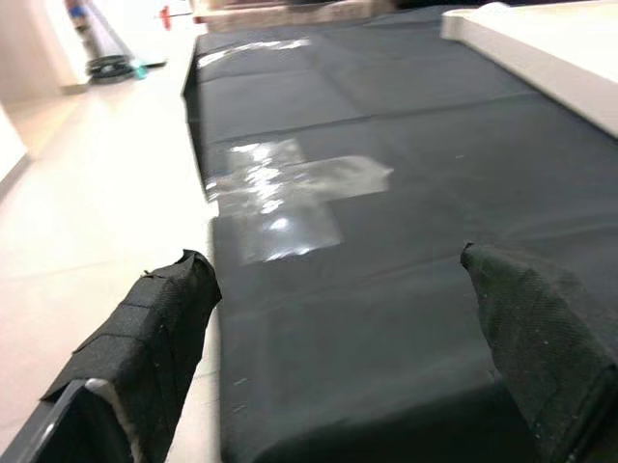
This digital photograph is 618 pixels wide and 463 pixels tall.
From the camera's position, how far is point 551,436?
7.0cm

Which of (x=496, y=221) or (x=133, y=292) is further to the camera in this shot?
(x=496, y=221)

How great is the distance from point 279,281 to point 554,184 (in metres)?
0.202

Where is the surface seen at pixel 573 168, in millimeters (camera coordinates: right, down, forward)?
(189, -48, 287)

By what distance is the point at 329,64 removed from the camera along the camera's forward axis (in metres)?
0.551

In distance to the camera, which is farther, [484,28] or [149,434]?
[484,28]

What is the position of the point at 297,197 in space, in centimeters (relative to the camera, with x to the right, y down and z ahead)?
(-0.9, -2.6, 27.8)

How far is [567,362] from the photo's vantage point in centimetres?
6.7

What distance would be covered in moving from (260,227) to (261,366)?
0.103 m

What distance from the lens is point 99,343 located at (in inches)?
2.58

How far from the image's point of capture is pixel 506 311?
84mm

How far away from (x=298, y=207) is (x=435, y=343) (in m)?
0.131

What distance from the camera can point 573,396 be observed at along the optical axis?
0.214 ft

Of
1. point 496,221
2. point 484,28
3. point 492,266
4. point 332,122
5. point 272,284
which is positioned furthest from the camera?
point 484,28

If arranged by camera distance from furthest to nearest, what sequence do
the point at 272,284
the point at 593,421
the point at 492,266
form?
the point at 272,284 > the point at 492,266 > the point at 593,421

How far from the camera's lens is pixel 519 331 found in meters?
0.080

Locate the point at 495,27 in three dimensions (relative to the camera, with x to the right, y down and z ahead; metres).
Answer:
(0.251, -0.282, 0.539)

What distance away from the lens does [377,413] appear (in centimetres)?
15.1

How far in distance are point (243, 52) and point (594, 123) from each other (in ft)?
1.637

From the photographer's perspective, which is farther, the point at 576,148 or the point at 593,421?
the point at 576,148

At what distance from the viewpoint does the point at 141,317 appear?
0.231ft

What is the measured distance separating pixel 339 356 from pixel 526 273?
10.6cm

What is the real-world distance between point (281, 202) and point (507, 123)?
22.9cm
